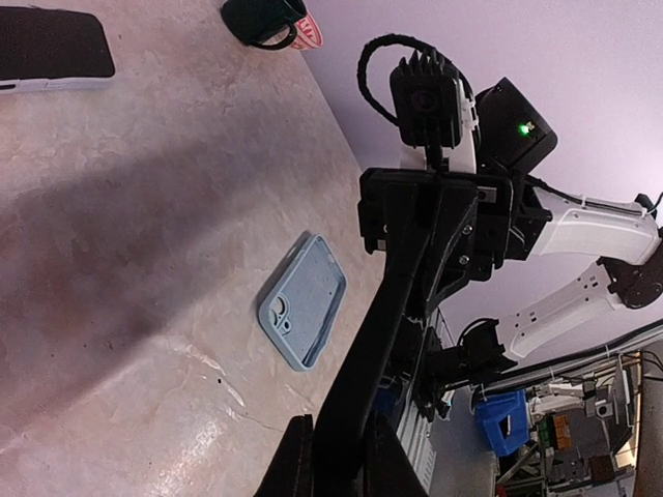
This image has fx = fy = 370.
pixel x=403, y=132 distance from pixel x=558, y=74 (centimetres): 55.1
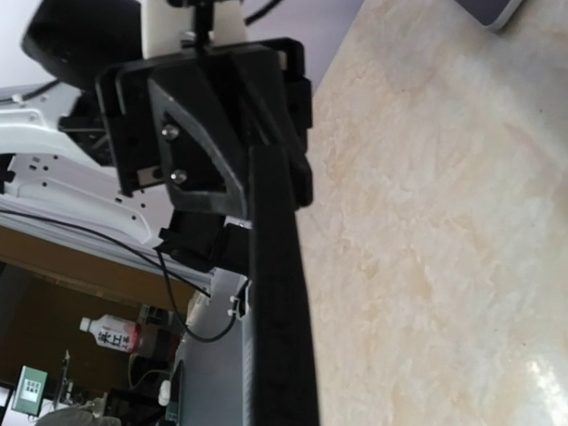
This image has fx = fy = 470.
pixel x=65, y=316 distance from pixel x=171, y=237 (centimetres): 588.0
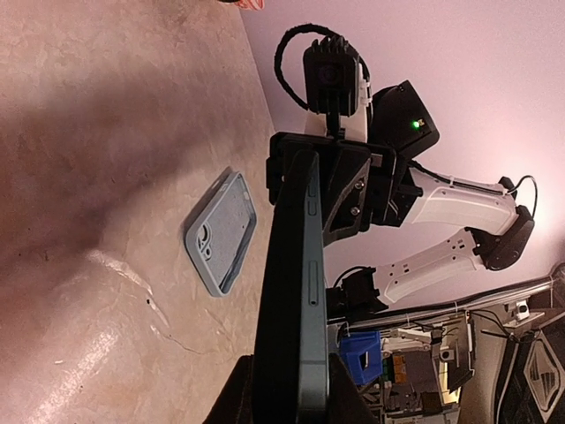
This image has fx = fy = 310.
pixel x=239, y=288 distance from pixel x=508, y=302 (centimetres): 83.1
